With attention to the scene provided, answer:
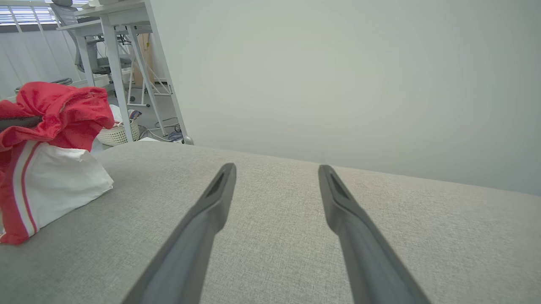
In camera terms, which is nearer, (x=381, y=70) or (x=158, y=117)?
(x=381, y=70)

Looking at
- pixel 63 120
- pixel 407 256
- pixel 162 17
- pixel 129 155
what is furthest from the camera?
pixel 162 17

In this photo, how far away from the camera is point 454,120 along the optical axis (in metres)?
0.47

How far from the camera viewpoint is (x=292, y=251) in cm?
24.9

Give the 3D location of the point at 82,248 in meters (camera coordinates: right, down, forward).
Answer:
(-0.256, 0.134, 0.272)

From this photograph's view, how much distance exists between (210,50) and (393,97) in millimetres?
533

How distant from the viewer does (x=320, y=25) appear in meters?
0.48

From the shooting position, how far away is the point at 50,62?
2161 millimetres

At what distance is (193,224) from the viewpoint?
7.2cm

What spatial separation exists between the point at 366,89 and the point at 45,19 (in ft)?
10.67

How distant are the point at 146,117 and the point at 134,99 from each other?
0.77 m

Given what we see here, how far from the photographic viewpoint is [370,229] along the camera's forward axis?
0.228 ft

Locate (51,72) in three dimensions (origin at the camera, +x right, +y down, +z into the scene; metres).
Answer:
(-2.445, -0.882, 2.199)

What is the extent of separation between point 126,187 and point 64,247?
0.13m

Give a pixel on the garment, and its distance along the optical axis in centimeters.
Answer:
(55, 110), 26.9 centimeters

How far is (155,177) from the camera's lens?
406mm

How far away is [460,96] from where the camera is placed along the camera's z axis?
445mm

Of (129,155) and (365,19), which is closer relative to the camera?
(365,19)
